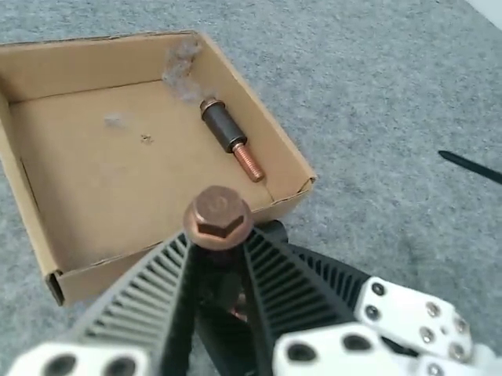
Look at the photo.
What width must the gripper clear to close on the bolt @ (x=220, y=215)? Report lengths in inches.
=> The bolt @ (x=220, y=215) is roughly 0.8in across.
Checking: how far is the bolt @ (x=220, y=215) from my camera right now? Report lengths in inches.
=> By my estimate, the bolt @ (x=220, y=215) is 4.3in from the camera.
